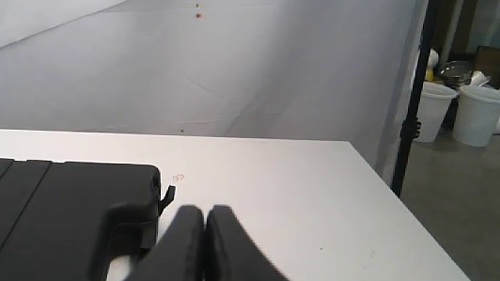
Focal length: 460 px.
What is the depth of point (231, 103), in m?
1.00
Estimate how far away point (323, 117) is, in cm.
103.4
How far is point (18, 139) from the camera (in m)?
0.65
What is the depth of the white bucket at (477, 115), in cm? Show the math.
Actual size ≈ 32.2 cm
Edges: (472, 146), (482, 87)
Apparent size = √((482 − 472)² + (146 − 87)²) = 60 px
Distance = focal length × actual size / apparent size = 460 × 32.2 / 60 = 246.9 cm
